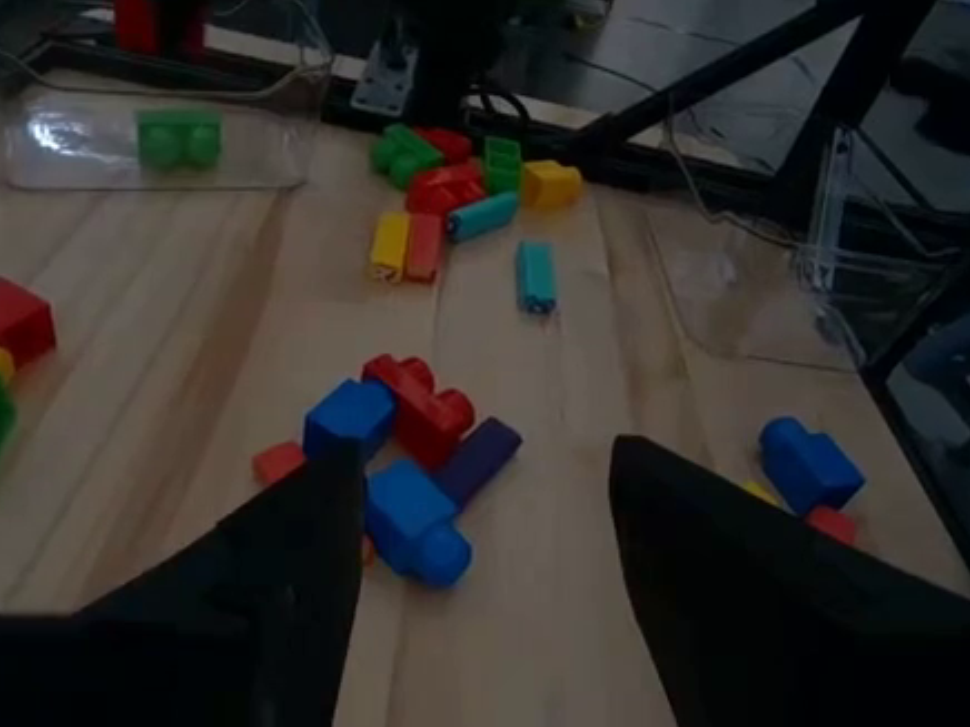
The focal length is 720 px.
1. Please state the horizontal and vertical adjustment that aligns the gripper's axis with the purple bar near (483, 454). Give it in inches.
Right 0.7 inches and down 5.3 inches
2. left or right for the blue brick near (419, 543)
Left
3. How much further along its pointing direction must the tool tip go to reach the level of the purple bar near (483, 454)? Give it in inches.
Roughly 10.2 inches
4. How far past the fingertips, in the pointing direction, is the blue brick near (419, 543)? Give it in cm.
Roughly 18.5 centimetres
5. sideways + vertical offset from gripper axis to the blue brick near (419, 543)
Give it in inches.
Left 0.7 inches and down 5.5 inches
